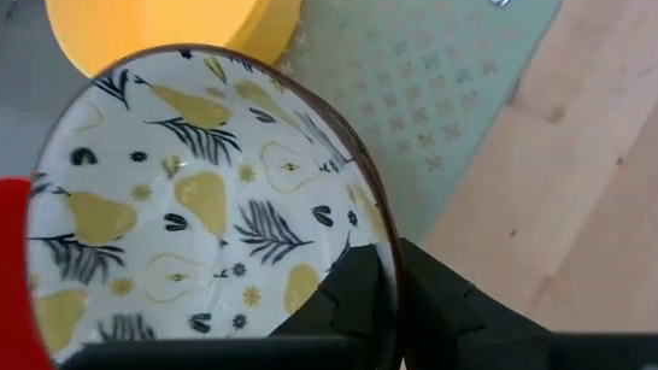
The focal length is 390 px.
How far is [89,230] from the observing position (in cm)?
13.6

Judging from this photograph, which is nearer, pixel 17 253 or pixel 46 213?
pixel 46 213

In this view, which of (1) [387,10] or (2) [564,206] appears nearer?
(1) [387,10]

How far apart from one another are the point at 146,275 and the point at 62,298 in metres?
0.026

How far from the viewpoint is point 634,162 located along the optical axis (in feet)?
0.838

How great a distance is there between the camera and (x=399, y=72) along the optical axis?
174 mm

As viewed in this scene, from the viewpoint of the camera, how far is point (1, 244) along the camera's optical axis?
0.187 meters

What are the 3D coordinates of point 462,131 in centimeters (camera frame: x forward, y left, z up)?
(16.3, -5.6, 2.2)

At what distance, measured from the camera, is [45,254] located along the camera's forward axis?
13.0cm

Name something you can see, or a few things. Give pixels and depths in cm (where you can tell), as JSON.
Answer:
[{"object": "pale green perforated stand", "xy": [435, 72], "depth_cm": 16.9}, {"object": "white bowl", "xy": [195, 205], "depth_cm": 14.0}, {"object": "yellow bowl", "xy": [171, 12]}]

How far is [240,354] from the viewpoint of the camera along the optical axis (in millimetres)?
36

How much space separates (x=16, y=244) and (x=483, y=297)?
212 millimetres

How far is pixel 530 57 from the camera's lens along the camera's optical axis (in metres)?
0.157

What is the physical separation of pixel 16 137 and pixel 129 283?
2.111m

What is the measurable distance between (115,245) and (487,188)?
0.243 meters

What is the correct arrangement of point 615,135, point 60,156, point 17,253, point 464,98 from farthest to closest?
point 615,135 > point 17,253 > point 464,98 > point 60,156

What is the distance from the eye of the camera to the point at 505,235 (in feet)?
0.915

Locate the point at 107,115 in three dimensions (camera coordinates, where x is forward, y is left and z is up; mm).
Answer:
(123, 69, 22)
